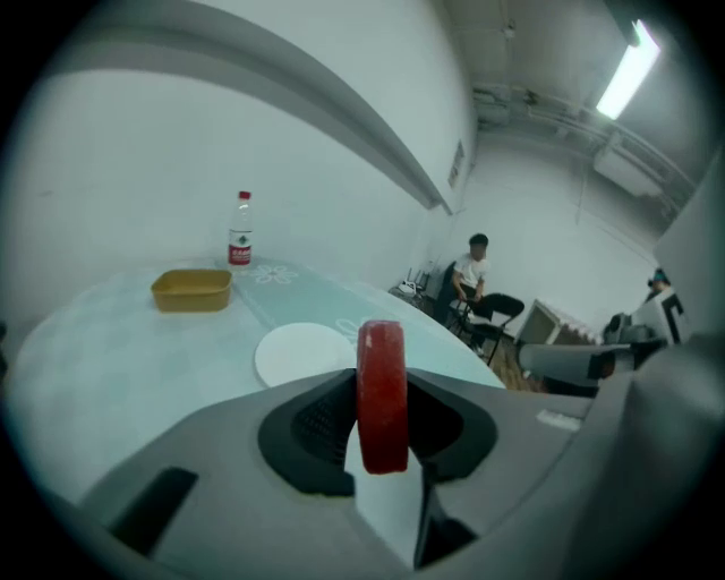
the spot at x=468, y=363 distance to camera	336 mm
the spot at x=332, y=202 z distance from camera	839 mm
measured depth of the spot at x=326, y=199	806 mm
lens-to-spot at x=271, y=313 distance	325 mm
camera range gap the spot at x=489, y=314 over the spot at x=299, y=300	1336 mm
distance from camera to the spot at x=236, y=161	421 mm
